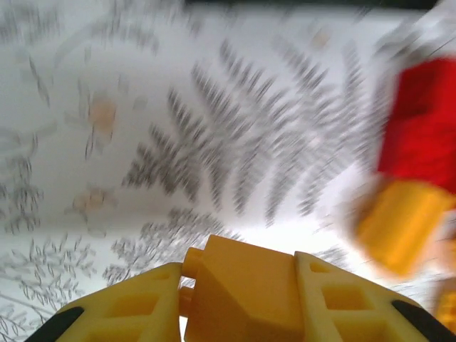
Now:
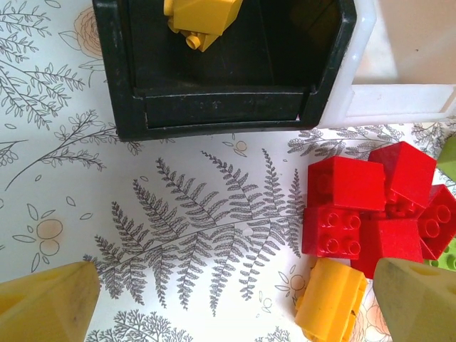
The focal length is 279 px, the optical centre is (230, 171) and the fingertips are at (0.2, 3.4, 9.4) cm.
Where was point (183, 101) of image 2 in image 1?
out of view
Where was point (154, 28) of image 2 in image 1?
out of view
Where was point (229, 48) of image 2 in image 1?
out of view
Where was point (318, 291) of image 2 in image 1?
[391, 215]
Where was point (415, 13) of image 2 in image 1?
out of view
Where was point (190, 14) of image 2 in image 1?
out of view
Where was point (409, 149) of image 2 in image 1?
out of view
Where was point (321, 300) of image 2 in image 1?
[392, 225]
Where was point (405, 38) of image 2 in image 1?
out of view
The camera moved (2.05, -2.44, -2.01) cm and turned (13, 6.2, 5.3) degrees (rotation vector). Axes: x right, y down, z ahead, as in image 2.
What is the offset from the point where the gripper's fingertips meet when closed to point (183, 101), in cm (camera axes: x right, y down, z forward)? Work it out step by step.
In image 1: out of view, so can't triangulate
Depth by eye ≈ 14.2 cm
Right of the camera = (x − centre x) × depth ÷ focal length = (183 − 230) × 14.2 ÷ 279 = -2.4 cm
Down from the camera = (y − centre y) × depth ÷ focal length = (101 − 171) × 14.2 ÷ 279 = -3.6 cm
Offset = (right, down, depth) − fingertips = (-2.4, -3.6, 14.2) − (0.2, 3.4, 9.4) = (-2.6, -7.0, 4.8) cm
Is that point where the fingertips would close? no
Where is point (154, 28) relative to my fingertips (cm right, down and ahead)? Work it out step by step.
In image 1: out of view, so can't triangulate
Depth by eye ≈ 18.8 cm
Right of the camera ≈ -5.2 cm
Down from the camera ≈ -9.8 cm
Offset = (right, down, depth) − fingertips = (-5.2, -9.8, 18.8) − (0.2, 3.4, 9.4) = (-5.4, -13.2, 9.4) cm
Is that point where the fingertips would close? no
